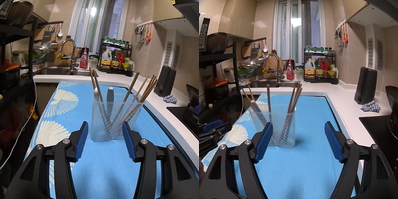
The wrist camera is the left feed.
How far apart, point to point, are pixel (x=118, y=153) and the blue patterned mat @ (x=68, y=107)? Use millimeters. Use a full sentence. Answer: The distance from pixel (x=118, y=153) to the blue patterned mat @ (x=68, y=107) is 301 millimeters.
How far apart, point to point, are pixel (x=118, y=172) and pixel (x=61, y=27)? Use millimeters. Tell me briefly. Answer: The distance from pixel (x=118, y=172) to pixel (x=61, y=27) is 1438 millimeters.
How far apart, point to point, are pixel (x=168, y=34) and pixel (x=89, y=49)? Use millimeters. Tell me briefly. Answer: The distance from pixel (x=168, y=34) to pixel (x=89, y=49) is 1051 millimeters.
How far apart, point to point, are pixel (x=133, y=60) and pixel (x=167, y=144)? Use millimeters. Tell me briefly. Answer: The distance from pixel (x=133, y=60) to pixel (x=167, y=144) is 1034 millimeters.
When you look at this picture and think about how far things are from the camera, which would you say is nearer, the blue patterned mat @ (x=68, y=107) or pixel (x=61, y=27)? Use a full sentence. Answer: For the blue patterned mat @ (x=68, y=107) versus pixel (x=61, y=27), closer to the camera is the blue patterned mat @ (x=68, y=107).
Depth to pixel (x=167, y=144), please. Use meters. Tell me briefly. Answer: The z-distance from the camera to pixel (x=167, y=144) is 0.276 meters.
